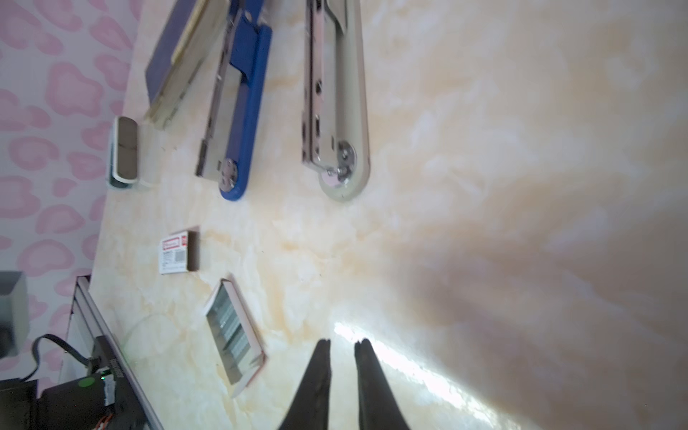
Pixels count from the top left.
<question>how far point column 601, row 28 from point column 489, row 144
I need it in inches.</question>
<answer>Around 2.2 inches.</answer>
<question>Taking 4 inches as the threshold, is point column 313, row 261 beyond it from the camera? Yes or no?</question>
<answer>yes</answer>
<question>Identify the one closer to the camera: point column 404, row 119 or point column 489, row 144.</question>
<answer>point column 489, row 144</answer>
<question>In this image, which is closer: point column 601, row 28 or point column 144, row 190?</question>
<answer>Point column 601, row 28, I think.</answer>
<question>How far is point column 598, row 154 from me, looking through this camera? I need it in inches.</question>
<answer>Approximately 3.8 inches.</answer>
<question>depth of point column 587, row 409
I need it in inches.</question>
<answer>3.6 inches, roughly.</answer>
